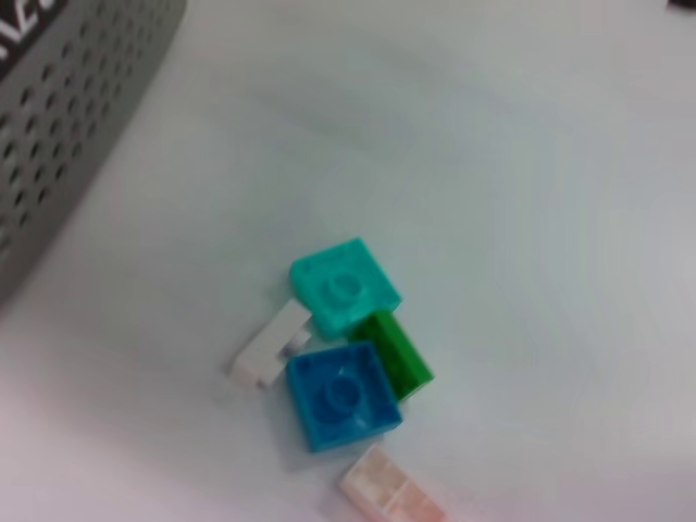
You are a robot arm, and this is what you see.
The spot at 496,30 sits 37.4 cm from the camera.
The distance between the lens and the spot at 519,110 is 34.3 cm.
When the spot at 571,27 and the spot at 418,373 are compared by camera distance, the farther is the spot at 571,27.
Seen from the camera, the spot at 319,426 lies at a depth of 21.9 cm.
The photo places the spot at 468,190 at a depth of 30.4 cm.
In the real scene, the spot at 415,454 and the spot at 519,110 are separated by 19.5 cm, point to point.
